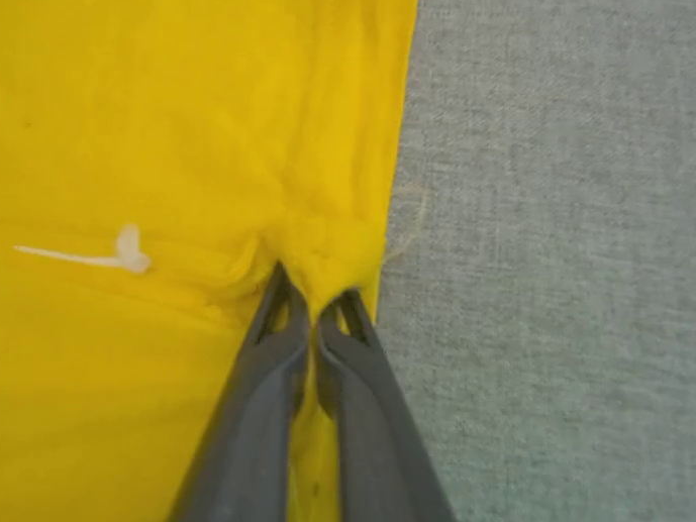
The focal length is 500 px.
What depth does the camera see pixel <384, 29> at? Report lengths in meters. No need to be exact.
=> 0.11 m
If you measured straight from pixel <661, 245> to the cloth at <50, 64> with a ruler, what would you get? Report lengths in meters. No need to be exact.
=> 0.14 m
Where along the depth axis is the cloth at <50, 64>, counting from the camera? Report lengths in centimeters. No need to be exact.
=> 11 cm
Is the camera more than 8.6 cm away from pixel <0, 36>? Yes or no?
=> yes
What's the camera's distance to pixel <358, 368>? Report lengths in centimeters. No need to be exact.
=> 8 cm
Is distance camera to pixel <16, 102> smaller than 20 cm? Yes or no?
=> yes
